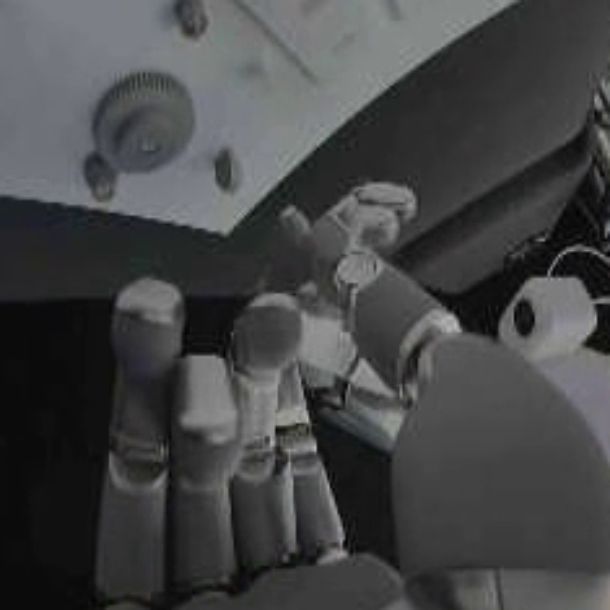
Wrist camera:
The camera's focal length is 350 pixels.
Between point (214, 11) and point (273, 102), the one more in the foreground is point (214, 11).
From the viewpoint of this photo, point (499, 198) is 849 mm away.
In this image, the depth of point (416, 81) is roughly 270 mm.
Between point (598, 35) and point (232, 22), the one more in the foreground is point (232, 22).
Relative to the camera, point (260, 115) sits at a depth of 242 mm.
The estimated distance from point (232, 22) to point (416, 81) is 172 mm.
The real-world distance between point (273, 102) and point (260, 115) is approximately 13 mm.
